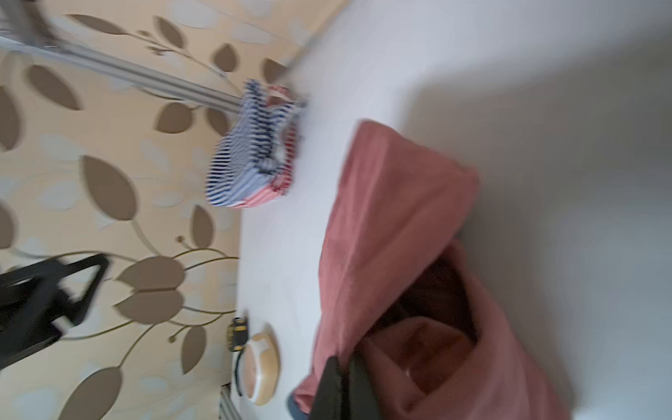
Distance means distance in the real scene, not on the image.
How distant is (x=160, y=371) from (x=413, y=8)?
85.9 centimetres

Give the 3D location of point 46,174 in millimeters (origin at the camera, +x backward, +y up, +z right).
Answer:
(-584, 69, -602)

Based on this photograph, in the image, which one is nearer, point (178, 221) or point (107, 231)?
point (107, 231)

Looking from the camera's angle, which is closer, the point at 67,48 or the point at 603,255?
the point at 603,255

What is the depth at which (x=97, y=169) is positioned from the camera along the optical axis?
63.2 cm

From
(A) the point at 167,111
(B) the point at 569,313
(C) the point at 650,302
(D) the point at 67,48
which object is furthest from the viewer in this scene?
(A) the point at 167,111

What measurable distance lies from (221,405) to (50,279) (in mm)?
634

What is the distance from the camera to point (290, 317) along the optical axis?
0.456 metres

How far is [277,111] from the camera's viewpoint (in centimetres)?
46.5

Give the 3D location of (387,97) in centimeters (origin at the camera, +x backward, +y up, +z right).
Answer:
(-30.4, 11.7, 5.8)

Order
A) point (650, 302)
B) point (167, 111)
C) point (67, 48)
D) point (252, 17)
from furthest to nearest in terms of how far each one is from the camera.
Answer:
point (167, 111)
point (67, 48)
point (252, 17)
point (650, 302)

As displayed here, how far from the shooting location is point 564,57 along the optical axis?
173mm

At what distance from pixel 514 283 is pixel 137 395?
0.832 metres

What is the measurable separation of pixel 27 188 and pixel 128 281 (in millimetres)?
252

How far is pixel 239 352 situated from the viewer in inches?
25.37

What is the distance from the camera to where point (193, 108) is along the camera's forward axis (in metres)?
0.752

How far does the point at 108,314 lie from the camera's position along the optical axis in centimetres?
62.5

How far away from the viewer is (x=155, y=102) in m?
0.701

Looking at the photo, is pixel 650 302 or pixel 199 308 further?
pixel 199 308

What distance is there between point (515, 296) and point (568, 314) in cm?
2.9

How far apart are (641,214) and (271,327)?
0.518 meters

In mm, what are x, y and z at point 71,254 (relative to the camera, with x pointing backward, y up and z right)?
(-598, -90, -567)

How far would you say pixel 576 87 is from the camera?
16.6 cm
